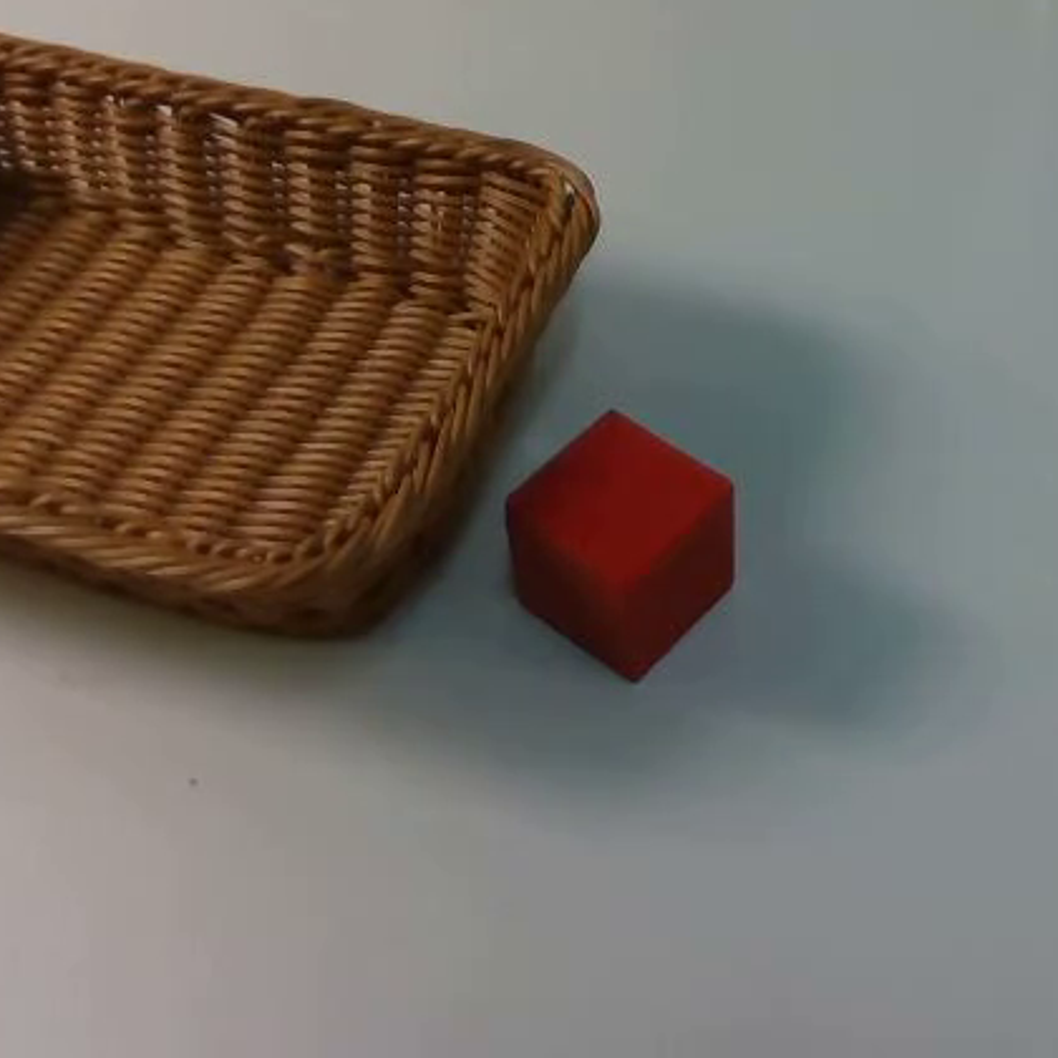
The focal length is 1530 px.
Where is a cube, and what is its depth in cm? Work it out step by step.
Location: (623, 542)
Endpoints: (531, 477), (715, 606)
Size in pixels = √((715 - 531)² + (606 - 477)²) = 225 px
True size ≈ 6.9 cm
Distance = focal length · true size / size in pixels = 1530 · 6.9 / 225 = 46.9 cm
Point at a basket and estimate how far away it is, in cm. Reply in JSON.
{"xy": [306, 162], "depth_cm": 54.4}
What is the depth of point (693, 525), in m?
0.438
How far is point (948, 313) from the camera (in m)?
0.563
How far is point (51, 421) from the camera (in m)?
0.519
